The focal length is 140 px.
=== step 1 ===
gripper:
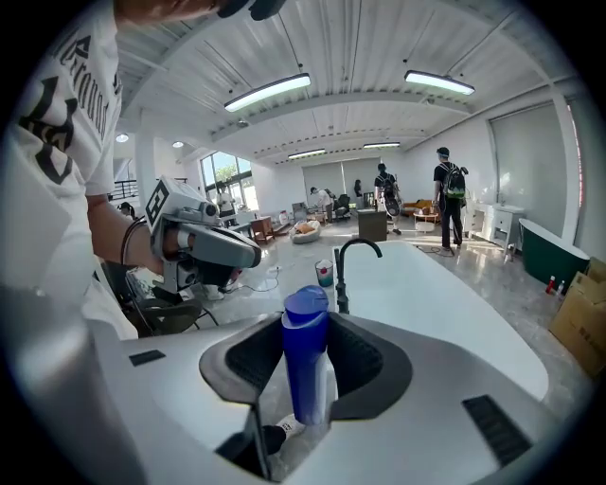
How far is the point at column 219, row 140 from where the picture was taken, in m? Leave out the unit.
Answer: 2.44
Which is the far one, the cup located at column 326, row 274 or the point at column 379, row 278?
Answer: cup located at column 326, row 274
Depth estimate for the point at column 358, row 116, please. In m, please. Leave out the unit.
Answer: 2.62
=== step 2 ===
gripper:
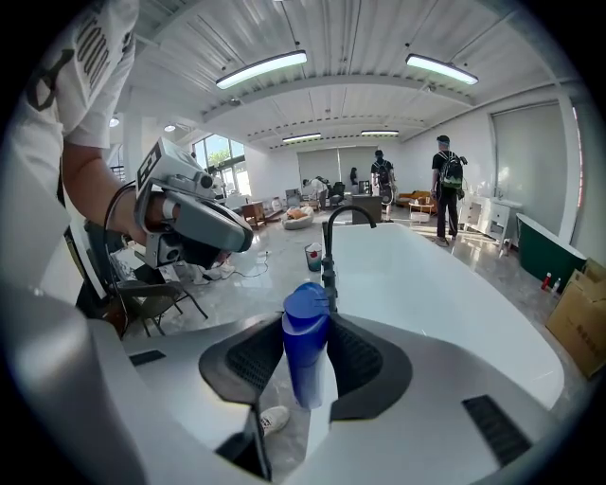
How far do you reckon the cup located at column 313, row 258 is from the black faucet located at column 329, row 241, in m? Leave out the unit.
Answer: 1.11
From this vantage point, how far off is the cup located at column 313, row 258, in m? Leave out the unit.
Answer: 1.75
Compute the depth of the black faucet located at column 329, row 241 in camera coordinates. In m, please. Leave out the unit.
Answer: 0.66
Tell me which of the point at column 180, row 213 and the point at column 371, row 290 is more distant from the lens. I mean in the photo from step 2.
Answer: point at column 371, row 290
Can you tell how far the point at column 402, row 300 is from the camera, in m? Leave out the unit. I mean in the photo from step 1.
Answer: 1.06
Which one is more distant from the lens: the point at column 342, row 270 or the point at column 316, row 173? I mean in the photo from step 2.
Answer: point at column 316, row 173
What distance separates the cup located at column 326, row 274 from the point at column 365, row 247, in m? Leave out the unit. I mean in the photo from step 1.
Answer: 0.68
